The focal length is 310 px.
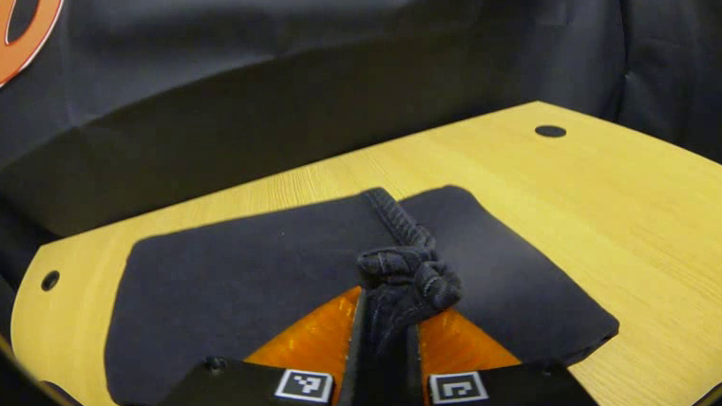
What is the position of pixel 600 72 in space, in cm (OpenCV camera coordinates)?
(56.2, -34.0, 48.7)

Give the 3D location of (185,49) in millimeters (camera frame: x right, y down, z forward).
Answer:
(-214, -193, 270)

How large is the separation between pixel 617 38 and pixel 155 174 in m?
1.02

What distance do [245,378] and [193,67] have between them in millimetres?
359

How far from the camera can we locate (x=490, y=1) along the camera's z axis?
34.1 centimetres

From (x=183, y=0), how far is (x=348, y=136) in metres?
0.31

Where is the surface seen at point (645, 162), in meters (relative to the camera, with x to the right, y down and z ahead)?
(0.358, -0.047, 0.256)

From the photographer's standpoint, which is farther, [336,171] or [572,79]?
[572,79]

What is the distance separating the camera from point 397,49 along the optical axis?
35.8cm

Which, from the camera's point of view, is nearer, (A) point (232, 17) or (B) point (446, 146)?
(A) point (232, 17)

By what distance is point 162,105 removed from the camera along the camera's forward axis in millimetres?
303

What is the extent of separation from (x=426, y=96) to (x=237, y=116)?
269mm

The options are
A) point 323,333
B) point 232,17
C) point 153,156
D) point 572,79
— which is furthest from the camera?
point 572,79

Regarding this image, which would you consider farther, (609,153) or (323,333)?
(609,153)

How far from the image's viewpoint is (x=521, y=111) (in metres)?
0.45

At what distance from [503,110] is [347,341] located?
1.664ft

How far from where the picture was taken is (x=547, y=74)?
0.46 metres

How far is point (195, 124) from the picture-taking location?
33.6 cm

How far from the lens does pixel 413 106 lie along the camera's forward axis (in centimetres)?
42.0

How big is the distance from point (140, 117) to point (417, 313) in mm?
392

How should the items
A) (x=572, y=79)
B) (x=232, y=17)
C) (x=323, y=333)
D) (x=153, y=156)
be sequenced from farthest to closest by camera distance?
(x=572, y=79) → (x=153, y=156) → (x=232, y=17) → (x=323, y=333)

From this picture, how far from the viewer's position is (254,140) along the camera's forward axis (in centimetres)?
37.8

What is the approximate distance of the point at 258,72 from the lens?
321mm
